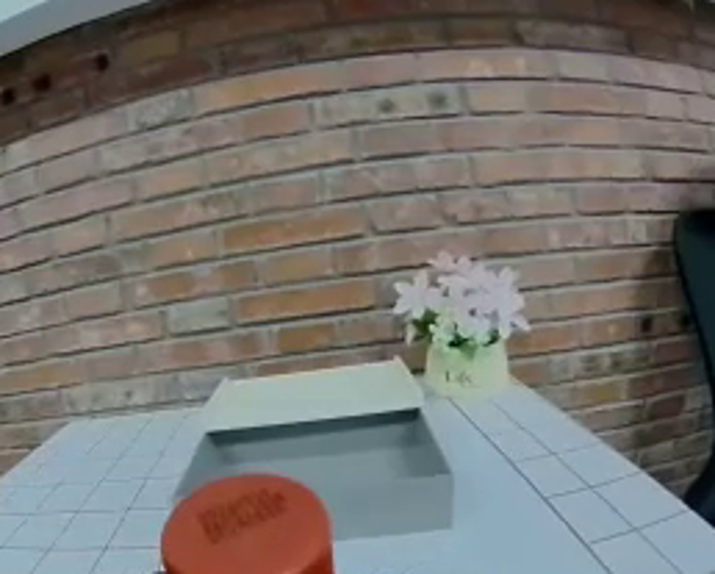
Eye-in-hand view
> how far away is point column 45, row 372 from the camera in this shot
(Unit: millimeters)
636 millimeters
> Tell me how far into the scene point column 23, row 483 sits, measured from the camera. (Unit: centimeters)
41.3 centimeters
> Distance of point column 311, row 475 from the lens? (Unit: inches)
16.6 inches
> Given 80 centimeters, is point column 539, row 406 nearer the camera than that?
Yes
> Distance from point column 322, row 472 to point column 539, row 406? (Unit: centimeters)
31.4 centimeters
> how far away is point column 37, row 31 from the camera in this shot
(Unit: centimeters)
53.0 centimeters
